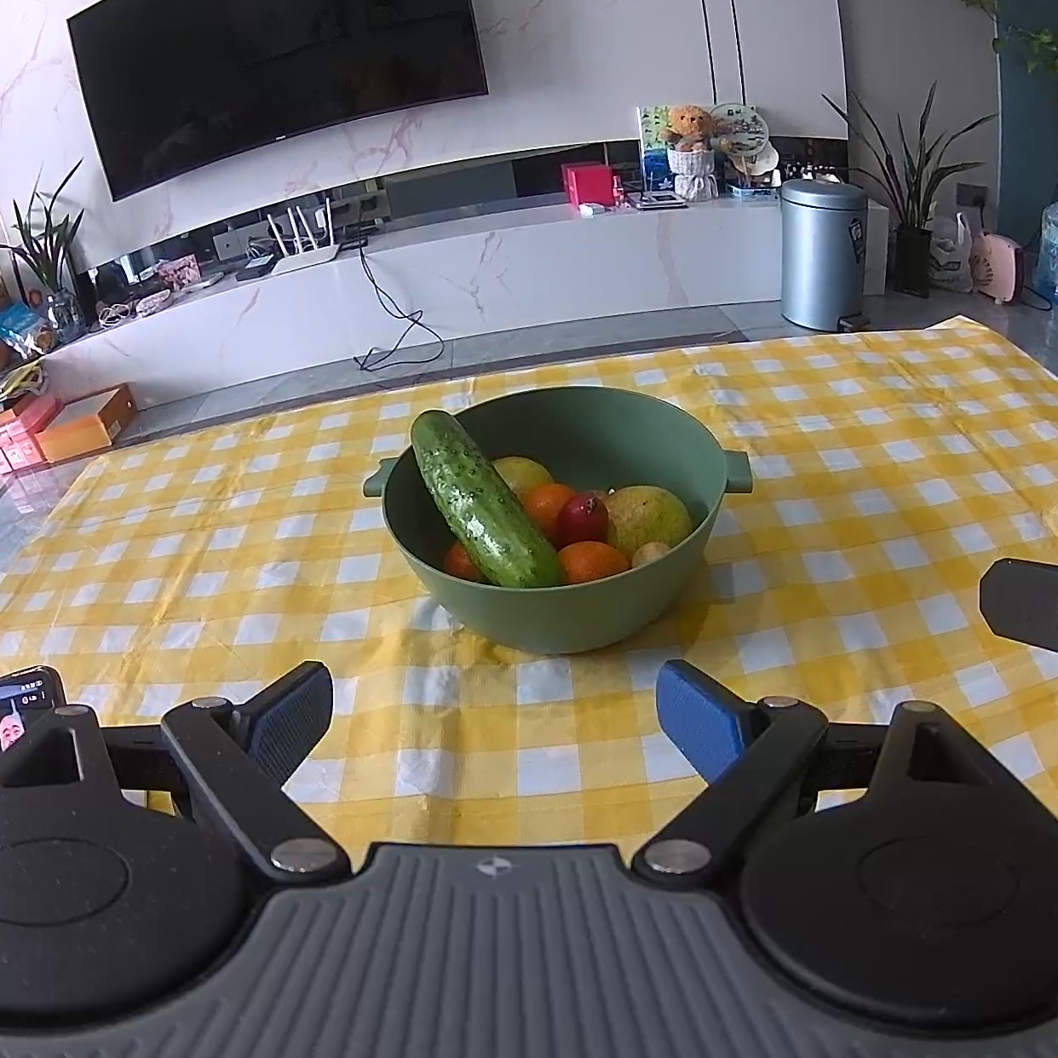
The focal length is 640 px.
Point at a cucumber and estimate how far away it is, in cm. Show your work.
Pixel: (473, 498)
Endpoints: (451, 527), (508, 485)
Size in the image = sqrt((508 - 451)**2 + (527 - 485)**2) = 71 px
Physical size ~ 3.6 cm
Depth = focal length * physical size / size in the image = 640 * 3.6 / 71 = 32.5 cm
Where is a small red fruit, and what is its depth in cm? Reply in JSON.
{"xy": [582, 521], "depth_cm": 34.0}
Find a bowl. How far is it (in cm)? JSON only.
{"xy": [596, 437], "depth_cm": 43.4}
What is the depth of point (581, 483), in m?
0.450
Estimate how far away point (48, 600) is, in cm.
46.7
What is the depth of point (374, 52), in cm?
138.8
